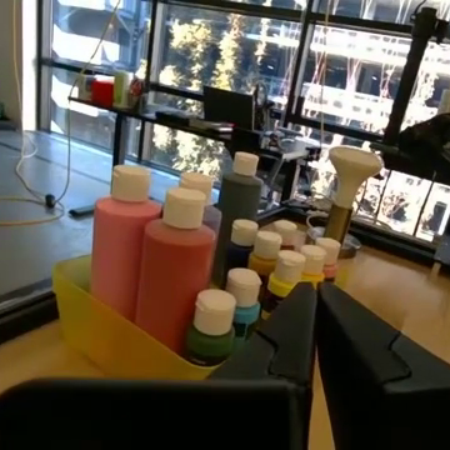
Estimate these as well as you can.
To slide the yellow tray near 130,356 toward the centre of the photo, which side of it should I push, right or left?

Left

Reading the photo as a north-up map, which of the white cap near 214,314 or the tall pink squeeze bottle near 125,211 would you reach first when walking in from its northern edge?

The tall pink squeeze bottle

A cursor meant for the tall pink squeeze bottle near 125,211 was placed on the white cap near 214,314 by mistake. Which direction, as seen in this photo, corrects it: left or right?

Left

